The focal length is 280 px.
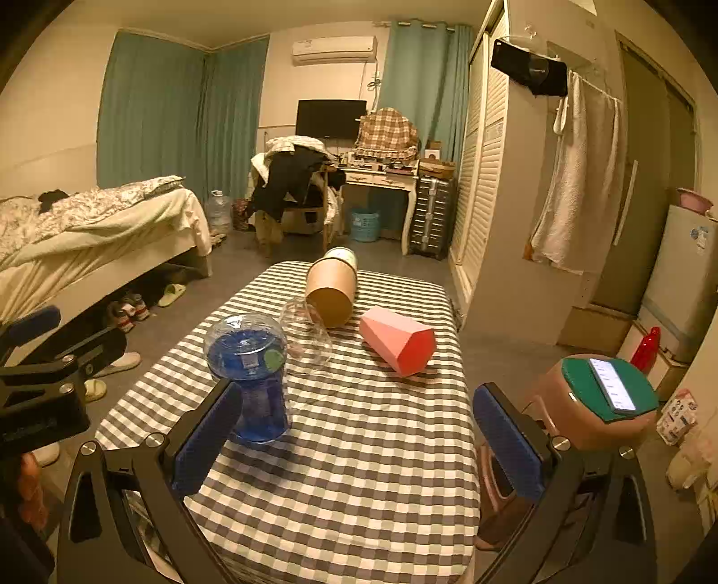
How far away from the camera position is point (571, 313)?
124.3 centimetres

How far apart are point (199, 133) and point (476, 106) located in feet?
10.907

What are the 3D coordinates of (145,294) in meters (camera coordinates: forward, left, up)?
(1.409, 1.389, 0.000)

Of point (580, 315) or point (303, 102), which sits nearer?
point (580, 315)

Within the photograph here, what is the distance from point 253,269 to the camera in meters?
1.901

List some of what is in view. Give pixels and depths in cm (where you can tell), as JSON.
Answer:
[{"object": "white cup", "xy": [343, 257]}, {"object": "wardrobe", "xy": [489, 179]}, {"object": "pink faceted cup", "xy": [397, 339], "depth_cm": 32.1}, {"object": "clear glass", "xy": [307, 335]}, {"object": "red bottle", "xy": [647, 351]}, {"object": "lit phone", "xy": [602, 386]}]

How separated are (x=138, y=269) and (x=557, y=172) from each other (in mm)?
2125

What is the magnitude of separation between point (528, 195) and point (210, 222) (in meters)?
2.800

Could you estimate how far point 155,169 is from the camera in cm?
233.1

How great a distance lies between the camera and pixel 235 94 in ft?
8.580

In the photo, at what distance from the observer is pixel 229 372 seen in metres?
0.185

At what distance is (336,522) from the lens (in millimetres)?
162

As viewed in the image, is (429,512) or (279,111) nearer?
(429,512)

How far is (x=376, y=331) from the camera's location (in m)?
0.352

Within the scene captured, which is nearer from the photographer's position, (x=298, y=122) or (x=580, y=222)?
(x=580, y=222)

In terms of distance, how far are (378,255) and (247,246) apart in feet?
3.883

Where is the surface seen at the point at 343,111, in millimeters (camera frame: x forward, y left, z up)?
(2439, 159, 1870)

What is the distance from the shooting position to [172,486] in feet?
0.155
